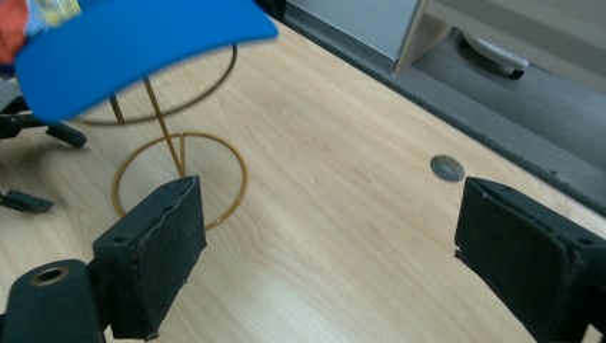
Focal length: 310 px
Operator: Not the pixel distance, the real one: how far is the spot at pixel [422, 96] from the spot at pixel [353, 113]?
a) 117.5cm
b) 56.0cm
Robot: a
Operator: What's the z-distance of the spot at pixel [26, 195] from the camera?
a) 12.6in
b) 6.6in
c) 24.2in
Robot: a
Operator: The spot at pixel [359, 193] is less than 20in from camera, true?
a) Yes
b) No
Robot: a
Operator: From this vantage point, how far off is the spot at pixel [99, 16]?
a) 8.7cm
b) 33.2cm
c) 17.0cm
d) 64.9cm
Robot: c
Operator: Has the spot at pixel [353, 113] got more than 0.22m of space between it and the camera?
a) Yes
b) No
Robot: a
